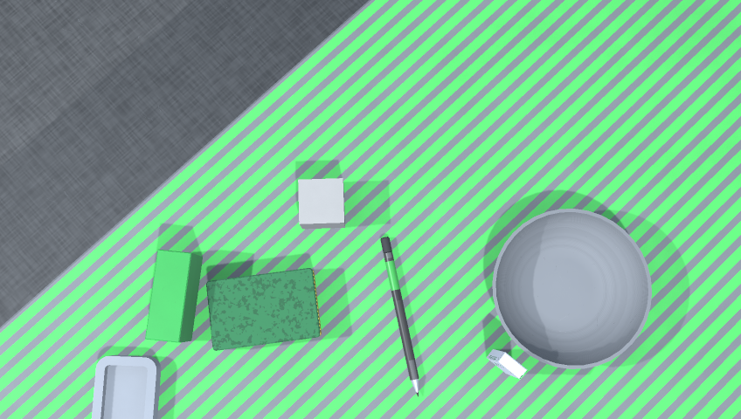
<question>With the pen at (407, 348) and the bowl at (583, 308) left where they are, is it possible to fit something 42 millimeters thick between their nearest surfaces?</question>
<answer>Yep</answer>
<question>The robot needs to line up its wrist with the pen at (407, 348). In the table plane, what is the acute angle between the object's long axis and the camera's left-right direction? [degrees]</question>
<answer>Approx. 78°</answer>
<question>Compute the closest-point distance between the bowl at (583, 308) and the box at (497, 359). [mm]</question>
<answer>Approx. 12 millimeters</answer>
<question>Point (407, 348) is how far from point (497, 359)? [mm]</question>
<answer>Approx. 83 millimeters</answer>
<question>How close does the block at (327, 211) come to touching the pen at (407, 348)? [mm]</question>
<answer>Approx. 33 millimeters</answer>
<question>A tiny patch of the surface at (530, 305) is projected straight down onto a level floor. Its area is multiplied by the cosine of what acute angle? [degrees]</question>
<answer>Approx. 1°</answer>
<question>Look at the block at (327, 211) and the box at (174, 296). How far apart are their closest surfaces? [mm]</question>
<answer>Approx. 92 millimeters</answer>
